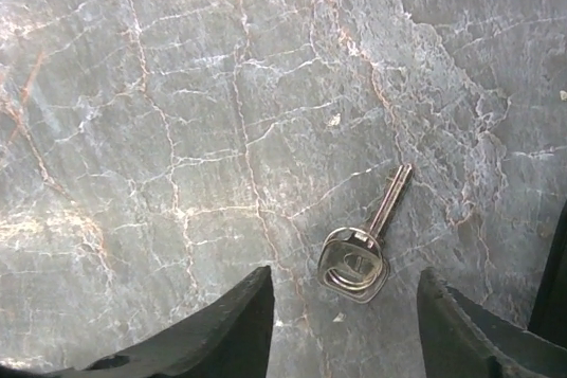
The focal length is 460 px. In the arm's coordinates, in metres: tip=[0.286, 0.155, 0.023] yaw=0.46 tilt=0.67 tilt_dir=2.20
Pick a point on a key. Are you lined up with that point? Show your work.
Key: pixel (352, 268)
Spot straight below the gripper: (351, 257)
Error right in the image ≈ 0.001 m
Error up in the image ≈ -0.005 m
Image right, in the arm's axes = (cos(yaw), sin(yaw)) = (cos(0.46), sin(0.46)) = (0.896, 0.444)
Image up, in the arm's axes = (-sin(yaw), cos(yaw)) = (-0.444, 0.896)
Move = error right * image right + error up * image up = 0.001 * (0.896, 0.444) + (-0.005) * (-0.444, 0.896) = (0.003, -0.004) m
Goal = tip + move = (0.286, 0.155) + (0.003, -0.004) = (0.289, 0.151) m
Distance to move = sqrt(0.003^2 + (-0.004)^2) = 0.005 m
Lined up (within 0.02 m)? 0.005 < 0.02, so yes
